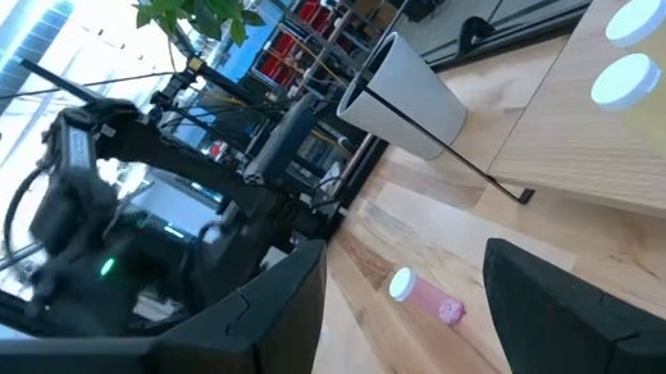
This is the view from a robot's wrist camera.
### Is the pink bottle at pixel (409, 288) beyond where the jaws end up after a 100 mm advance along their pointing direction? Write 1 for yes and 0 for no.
1

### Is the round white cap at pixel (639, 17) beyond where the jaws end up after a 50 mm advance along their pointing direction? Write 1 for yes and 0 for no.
1

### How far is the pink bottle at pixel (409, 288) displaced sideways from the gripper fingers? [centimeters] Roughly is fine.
Close to 2 cm right.

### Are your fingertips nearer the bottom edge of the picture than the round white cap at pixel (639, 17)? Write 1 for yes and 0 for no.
1.

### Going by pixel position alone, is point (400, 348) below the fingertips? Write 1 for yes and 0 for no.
1.

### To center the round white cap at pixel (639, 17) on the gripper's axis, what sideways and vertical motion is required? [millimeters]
The gripper should go 114 mm right and 63 mm up.

